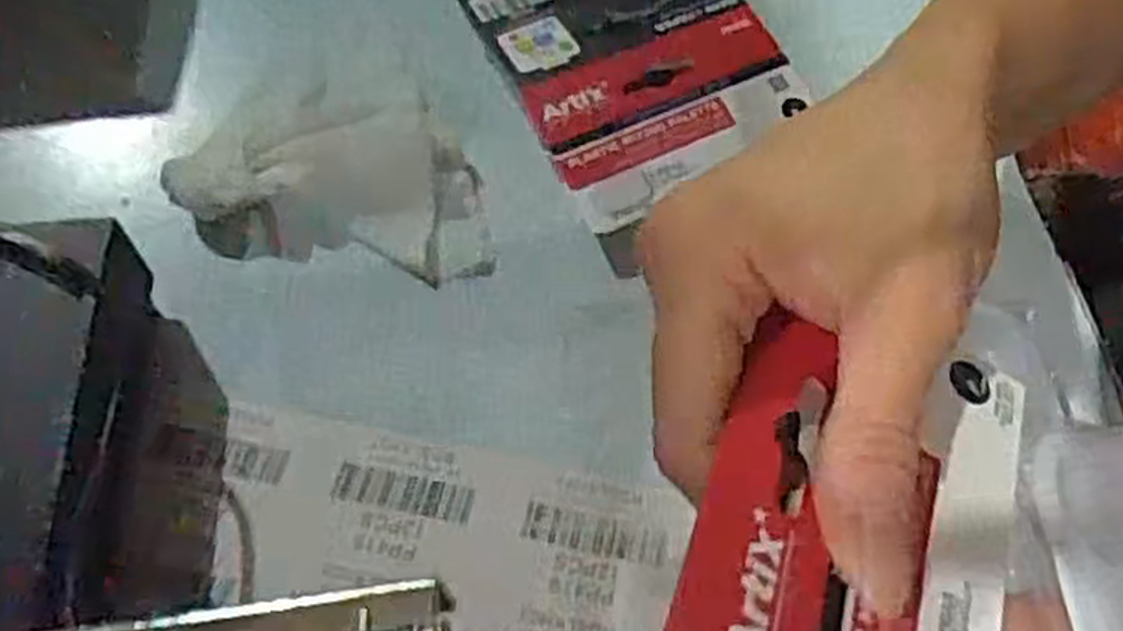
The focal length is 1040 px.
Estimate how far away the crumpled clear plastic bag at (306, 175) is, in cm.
37.3
